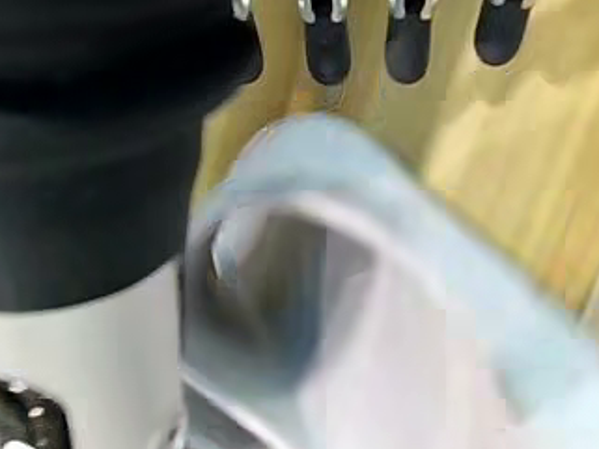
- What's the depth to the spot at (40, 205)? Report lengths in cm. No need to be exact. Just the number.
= 5
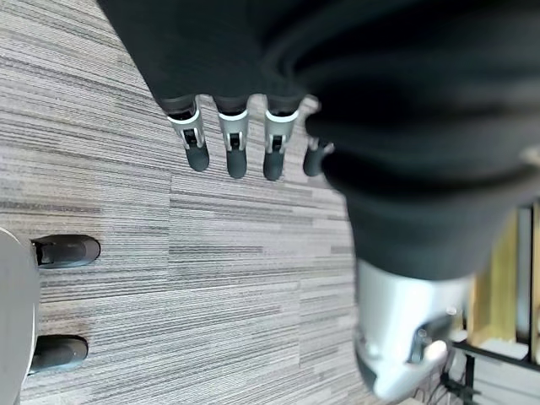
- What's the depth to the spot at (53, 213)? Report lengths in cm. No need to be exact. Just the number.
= 49
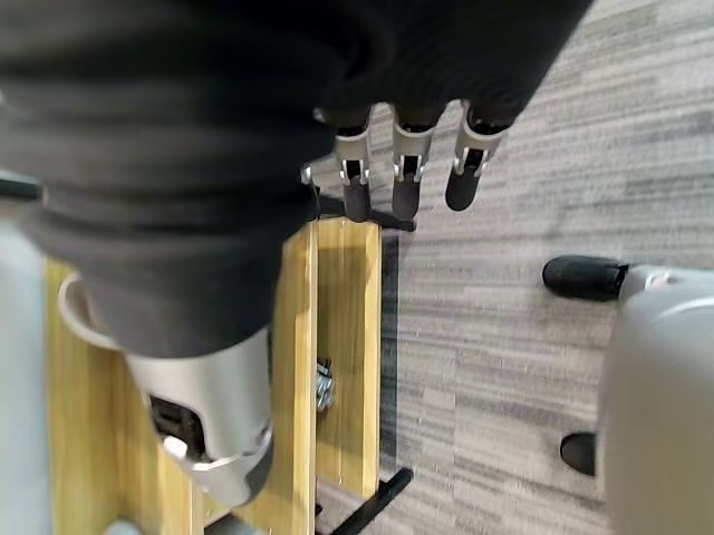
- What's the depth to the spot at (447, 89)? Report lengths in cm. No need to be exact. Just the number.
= 7
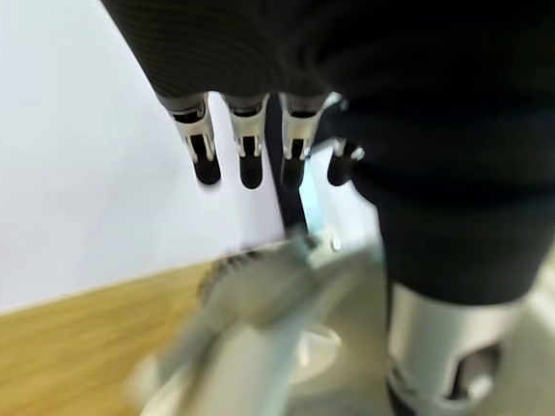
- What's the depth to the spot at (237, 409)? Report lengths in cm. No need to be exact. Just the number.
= 10
